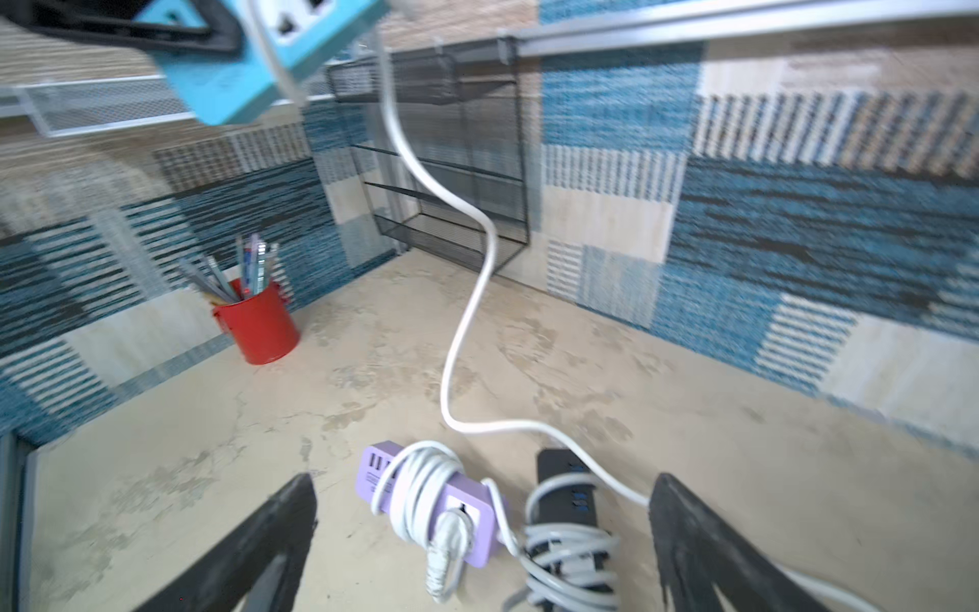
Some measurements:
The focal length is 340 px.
[request] If the photo were rotated 360 degrees, which side would the blue power strip seen at 229,90 end up on, left or right?
[reply] Left
[request] With focus locked on the black power strip seen at 566,504, does the blue power strip seen at 229,90 sit in front of the focus or behind the focus?
[reply] In front of the focus
[request] If a tool must reach the blue power strip seen at 229,90 from the side not facing the black power strip seen at 566,504, is that right or left, from the camera's view?
[reply] Left
[request] A scanner reads this picture one horizontal line at a time, beginning with the top line. Which of the blue power strip seen at 229,90 or the black power strip seen at 566,504 does it reach first?
[reply] The blue power strip
[request] Which of the black power strip seen at 566,504 or the blue power strip seen at 229,90 would a wiper moving upward from the image's bottom border reach sooner?
[reply] The black power strip
[request] If I crop the image to keep only what lies right of the gripper, will the black power strip seen at 566,504 still be in the crop?
[reply] Yes
